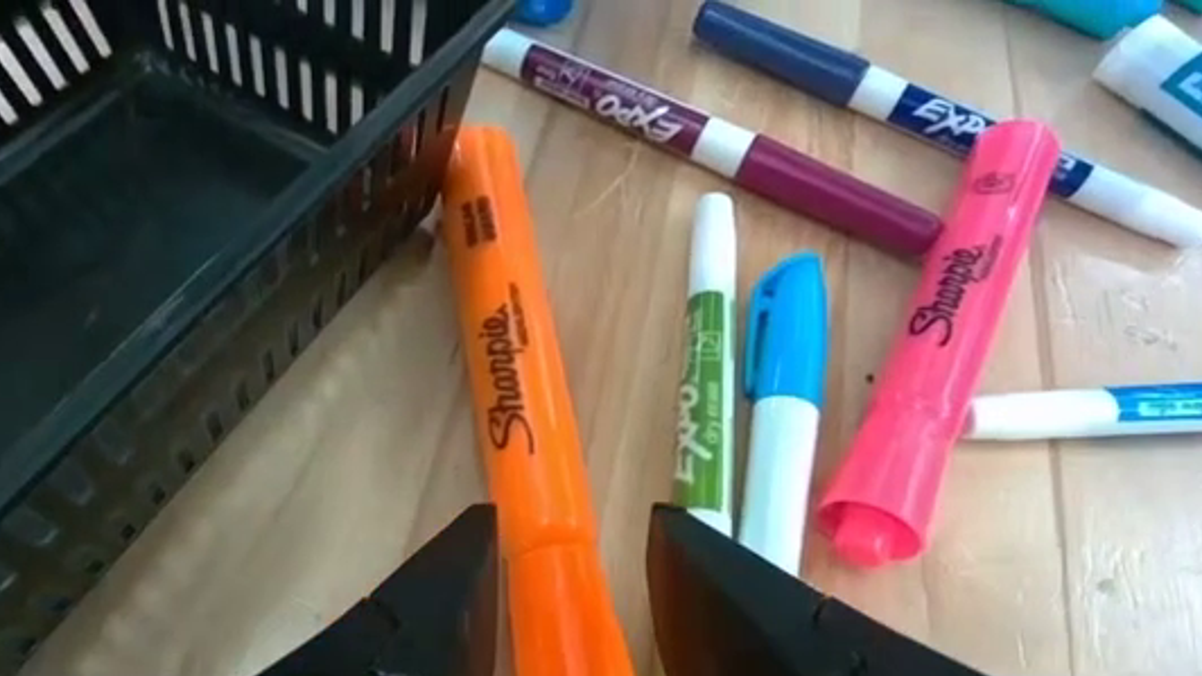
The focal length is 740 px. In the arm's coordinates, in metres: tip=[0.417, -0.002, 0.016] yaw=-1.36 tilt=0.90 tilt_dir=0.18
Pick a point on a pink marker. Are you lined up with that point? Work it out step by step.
Pink marker: at (875, 516)
Spot straight below the gripper: (571, 564)
Offset right in the picture ~ 0.056 m
Offset up in the picture ~ 0.012 m
Picture right, in the arm's axes = (cos(yaw), sin(yaw)) = (cos(-1.36), sin(-1.36)) = (0.209, -0.978)
Picture up, in the arm's axes = (-sin(yaw), cos(yaw)) = (0.978, 0.209)
Move = offset right * picture right + offset up * picture up = 0.056 * (0.209, -0.978) + 0.012 * (0.978, 0.209) = (0.023, -0.052) m
Goal = tip + move = (0.417, -0.002) + (0.023, -0.052) = (0.440, -0.054) m
Distance to move = sqrt(0.023**2 + (-0.052)**2) = 0.057 m
Lined up (within 0.02 m)? 0.057 >= 0.02, so no
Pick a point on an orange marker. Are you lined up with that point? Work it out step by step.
Orange marker: at (575, 663)
Spot straight below the gripper: (571, 564)
Offset right in the picture ~ 0.000 m
Offset up in the picture ~ -0.015 m
Picture right, in the arm's axes = (cos(yaw), sin(yaw)) = (cos(-1.36), sin(-1.36)) = (0.209, -0.978)
Picture up, in the arm's axes = (-sin(yaw), cos(yaw)) = (0.978, 0.209)
Move = offset right * picture right + offset up * picture up = 0.000 * (0.209, -0.978) + (-0.015) * (0.978, 0.209) = (-0.015, -0.003) m
Goal = tip + move = (0.417, -0.002) + (-0.015, -0.003) = (0.402, -0.005) m
Distance to move = sqrt((-0.015)**2 + (-0.003)**2) = 0.015 m
Lined up (within 0.02 m)? 0.015 < 0.02, so yes
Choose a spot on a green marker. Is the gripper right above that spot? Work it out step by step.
Green marker: at (710, 394)
Spot straight below the gripper: (571, 564)
Offset right in the picture ~ 0.028 m
Offset up in the picture ~ 0.036 m
Picture right, in the arm's axes = (cos(yaw), sin(yaw)) = (cos(-1.36), sin(-1.36)) = (0.209, -0.978)
Picture up, in the arm's axes = (-sin(yaw), cos(yaw)) = (0.978, 0.209)
Move = offset right * picture right + offset up * picture up = 0.028 * (0.209, -0.978) + 0.036 * (0.978, 0.209) = (0.041, -0.020) m
Goal = tip + move = (0.417, -0.002) + (0.041, -0.020) = (0.458, -0.022) m
Distance to move = sqrt(0.041**2 + (-0.020)**2) = 0.046 m
Lined up (within 0.02 m)? 0.046 >= 0.02, so no
